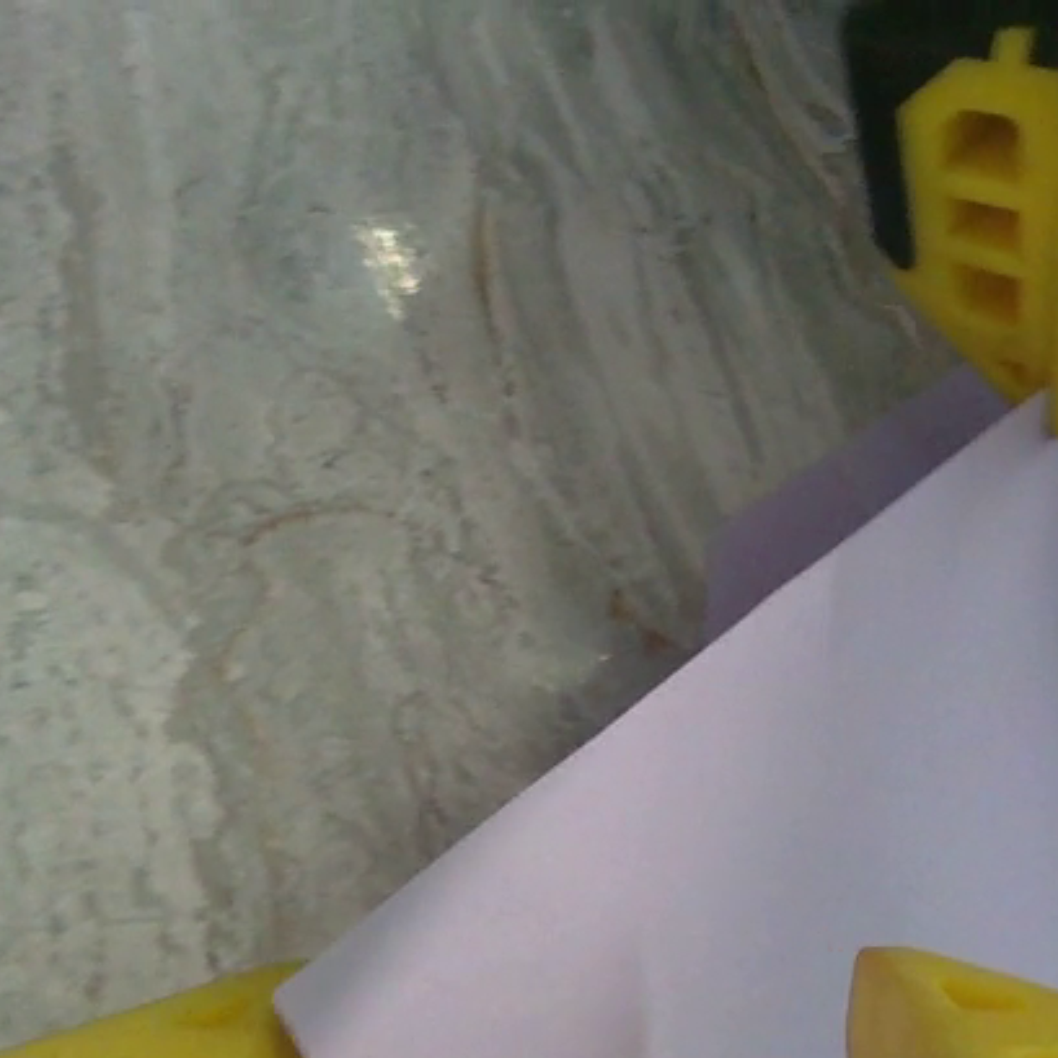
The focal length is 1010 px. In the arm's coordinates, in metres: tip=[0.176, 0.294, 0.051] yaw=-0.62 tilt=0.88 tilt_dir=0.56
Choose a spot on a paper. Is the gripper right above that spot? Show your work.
Paper: at (966, 743)
Where the gripper would land: (580, 1004)
Error right in the image ≈ 0.061 m
Error up in the image ≈ 0.031 m
Image right, in the arm's axes = (cos(yaw), sin(yaw)) = (cos(-0.62), sin(-0.62)) = (0.814, -0.581)
Image up, in the arm's axes = (-sin(yaw), cos(yaw)) = (0.581, 0.814)
Move = error right × image right + error up × image up = 0.061 × (0.814, -0.581) + 0.031 × (0.581, 0.814) = (0.068, -0.010) m
Target = tip + move = (0.176, 0.294) + (0.068, -0.010) = (0.244, 0.284) m
Distance to move = √(0.068² + (-0.010)²) = 0.069 m
Lined up (within 0.02 m)? 0.069 ≥ 0.02, so no
